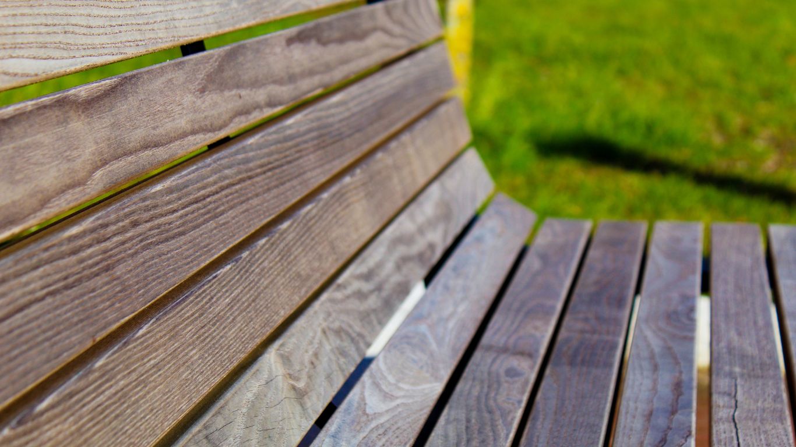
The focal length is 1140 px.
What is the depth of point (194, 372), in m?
1.24
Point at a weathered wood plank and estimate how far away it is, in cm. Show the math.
Pixel: (430, 336)
Opposite edges: (356, 444), (523, 208)
Apparent size = sqrt((523 - 356)^2 + (444 - 208)^2) = 289 px
Physical size: about 40.0 cm
Depth = focal length * physical size / apparent size = 1140 * 40.0 / 289 = 157.8 cm
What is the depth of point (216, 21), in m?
1.37
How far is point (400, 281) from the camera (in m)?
1.65
